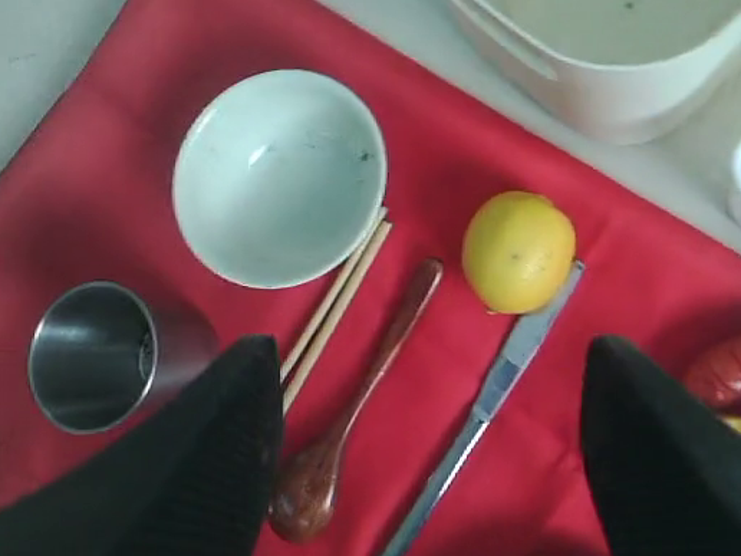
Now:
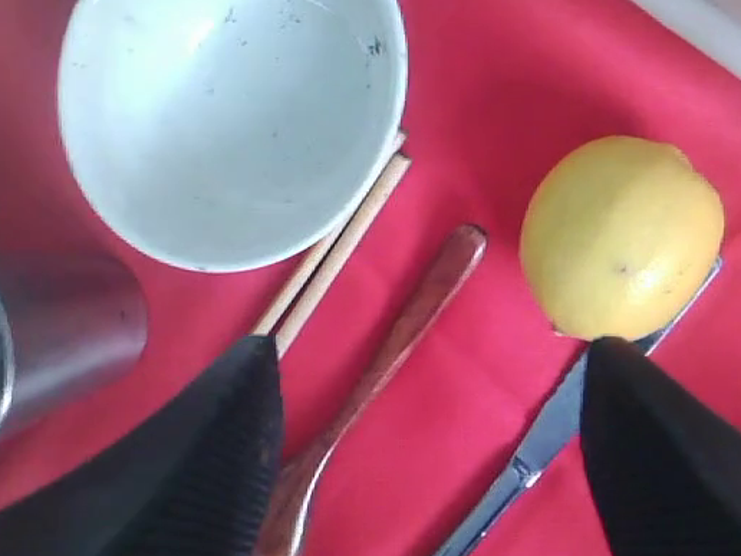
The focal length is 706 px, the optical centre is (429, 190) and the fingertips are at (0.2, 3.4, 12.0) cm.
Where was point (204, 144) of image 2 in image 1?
[257, 224]
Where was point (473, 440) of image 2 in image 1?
[446, 401]
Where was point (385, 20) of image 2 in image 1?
[370, 139]
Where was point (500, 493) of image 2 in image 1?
[467, 435]
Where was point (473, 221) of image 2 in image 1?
[433, 255]
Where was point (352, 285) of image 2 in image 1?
[359, 308]
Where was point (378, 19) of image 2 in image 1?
[365, 139]
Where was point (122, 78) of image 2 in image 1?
[208, 184]
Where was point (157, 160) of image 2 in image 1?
[231, 232]
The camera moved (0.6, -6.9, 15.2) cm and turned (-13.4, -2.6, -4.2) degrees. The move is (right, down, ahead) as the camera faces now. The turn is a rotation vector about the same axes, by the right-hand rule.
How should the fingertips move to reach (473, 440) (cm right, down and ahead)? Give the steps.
In image 1: (446, 401)
Lens distortion: small
Corrected for the turn = (446, 401) rotated by (13.4, 2.6, 4.2) degrees = (468, 232)
Parallax in y = 232 - 440 = -208 px
Pixels from centre = 232 - 190 = 42 px
Depth = (focal length * move down - pixels from centre * move ahead) / parallax = (706 * (-6.9) - 42 * 15.2) / (-208) = (-4871.4 - 638.4) / (-208) = -5509.8 / (-208) = 26.5 cm
Right of the camera = (x - centre x) * depth / focal length = (473 - 429) * 26.5 / 706 = 1.7 cm
Down from the camera = (y - centre y) * depth / focal length = (440 - 190) * 26.5 / 706 = 9.4 cm
From the fingertips = (right, down, depth) - fingertips = (1.7, 9.4, 26.5) - (0.2, 3.4, 12.0) = (1.5, 6.0, 14.5) cm
Would the fingertips close on that exact spot? no
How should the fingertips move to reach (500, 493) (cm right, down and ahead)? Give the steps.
In image 1: (467, 435)
Lens distortion: small
Corrected for the turn = (467, 435) rotated by (13.4, 2.6, 4.2) degrees = (485, 265)
Parallax in y = 265 - 493 = -228 px
Pixels from centre = 265 - 190 = 75 px
Depth = (focal length * move down - pixels from centre * move ahead) / parallax = (706 * (-6.9) - 75 * 15.2) / (-228) = (-4871.4 - 1140) / (-228) = -6011.4 / (-228) = 26.4 cm
Right of the camera = (x - centre x) * depth / focal length = (500 - 429) * 26.4 / 706 = 2.7 cm
Down from the camera = (y - centre y) * depth / focal length = (493 - 190) * 26.4 / 706 = 11.3 cm
From the fingertips = (right, down, depth) - fingertips = (2.7, 11.3, 26.4) - (0.2, 3.4, 12.0) = (2.5, 7.9, 14.4) cm
Would the fingertips close on that exact spot? no
